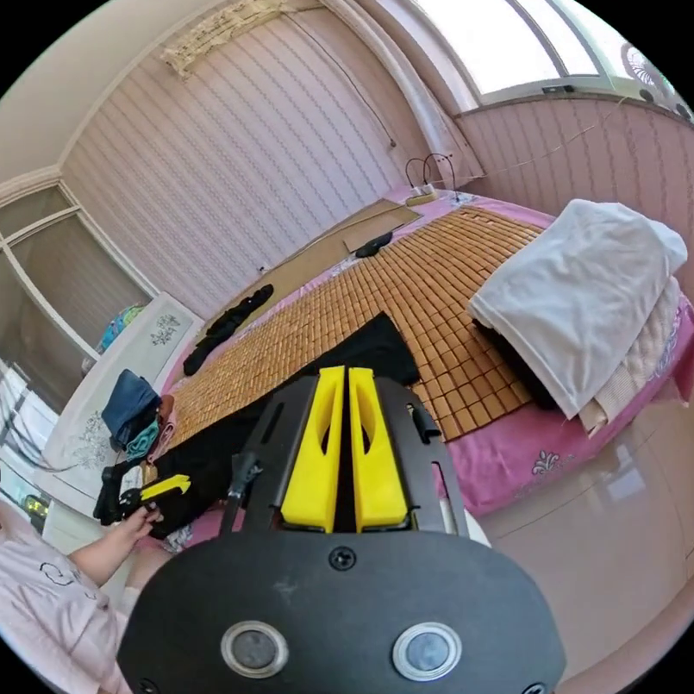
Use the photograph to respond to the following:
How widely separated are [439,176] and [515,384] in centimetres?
193.9

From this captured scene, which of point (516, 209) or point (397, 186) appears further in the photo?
point (397, 186)

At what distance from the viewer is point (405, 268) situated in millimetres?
734

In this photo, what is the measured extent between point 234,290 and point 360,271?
1596 millimetres

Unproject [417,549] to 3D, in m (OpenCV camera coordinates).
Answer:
(0.016, 0.045, 0.041)

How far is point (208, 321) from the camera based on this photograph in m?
2.05

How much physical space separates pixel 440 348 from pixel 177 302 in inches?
94.62

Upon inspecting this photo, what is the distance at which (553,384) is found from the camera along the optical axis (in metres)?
0.22

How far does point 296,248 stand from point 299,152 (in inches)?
30.86

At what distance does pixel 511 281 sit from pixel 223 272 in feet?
7.16

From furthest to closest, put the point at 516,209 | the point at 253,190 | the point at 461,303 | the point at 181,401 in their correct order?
1. the point at 253,190
2. the point at 181,401
3. the point at 516,209
4. the point at 461,303

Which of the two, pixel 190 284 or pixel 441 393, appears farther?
pixel 190 284

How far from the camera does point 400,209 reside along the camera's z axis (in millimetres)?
1222

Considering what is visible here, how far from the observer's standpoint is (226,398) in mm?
809

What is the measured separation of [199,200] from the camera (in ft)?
5.11

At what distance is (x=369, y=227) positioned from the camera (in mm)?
1266

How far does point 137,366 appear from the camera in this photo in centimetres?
134.9

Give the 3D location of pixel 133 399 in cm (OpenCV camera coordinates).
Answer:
(-92.2, 20.3, 78.3)

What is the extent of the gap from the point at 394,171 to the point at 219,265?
164.2 cm

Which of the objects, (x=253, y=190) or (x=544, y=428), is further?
(x=253, y=190)

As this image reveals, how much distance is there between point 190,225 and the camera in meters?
1.66

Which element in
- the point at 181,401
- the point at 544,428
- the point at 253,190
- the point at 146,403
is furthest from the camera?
the point at 253,190

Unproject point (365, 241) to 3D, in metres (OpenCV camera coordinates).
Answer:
(0.086, -0.504, 1.107)
